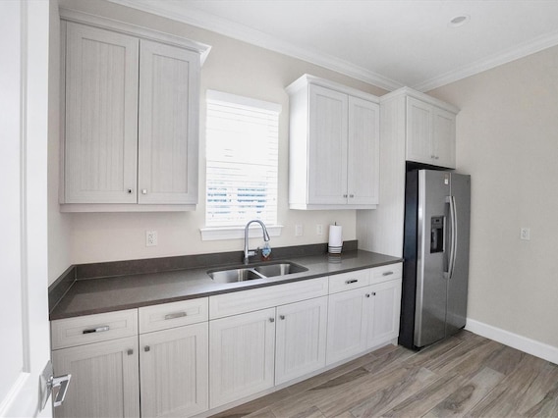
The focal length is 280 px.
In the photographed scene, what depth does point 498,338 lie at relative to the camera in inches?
111

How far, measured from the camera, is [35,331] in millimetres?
697

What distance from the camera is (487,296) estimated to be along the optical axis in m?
2.92

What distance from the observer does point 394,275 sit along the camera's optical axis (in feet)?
8.83

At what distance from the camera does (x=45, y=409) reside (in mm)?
735

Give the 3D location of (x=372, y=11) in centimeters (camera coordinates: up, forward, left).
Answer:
(156, 218, -74)

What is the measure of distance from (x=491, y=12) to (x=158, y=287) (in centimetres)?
321

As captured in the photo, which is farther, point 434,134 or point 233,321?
point 434,134

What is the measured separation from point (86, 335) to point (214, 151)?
1.56 meters

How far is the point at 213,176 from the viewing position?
2407mm

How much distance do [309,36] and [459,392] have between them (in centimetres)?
323

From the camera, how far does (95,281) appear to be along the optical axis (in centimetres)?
189

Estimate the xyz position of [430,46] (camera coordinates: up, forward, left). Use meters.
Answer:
(1.57, 2.66, -1.47)

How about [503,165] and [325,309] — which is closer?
[325,309]

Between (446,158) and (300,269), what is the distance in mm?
2142

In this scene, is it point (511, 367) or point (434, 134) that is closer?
point (511, 367)

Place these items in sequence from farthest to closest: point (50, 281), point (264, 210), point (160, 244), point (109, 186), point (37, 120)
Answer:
point (264, 210) > point (160, 244) > point (109, 186) > point (50, 281) > point (37, 120)

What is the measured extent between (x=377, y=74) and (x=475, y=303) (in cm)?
283

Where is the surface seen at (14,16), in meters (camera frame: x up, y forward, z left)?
(0.41, 0.60, 0.57)

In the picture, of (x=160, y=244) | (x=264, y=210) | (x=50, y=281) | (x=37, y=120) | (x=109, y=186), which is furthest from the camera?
(x=264, y=210)

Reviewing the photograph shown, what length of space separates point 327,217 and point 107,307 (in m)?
2.20

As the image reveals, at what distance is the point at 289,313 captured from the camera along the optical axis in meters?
2.05

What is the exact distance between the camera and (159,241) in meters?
2.17
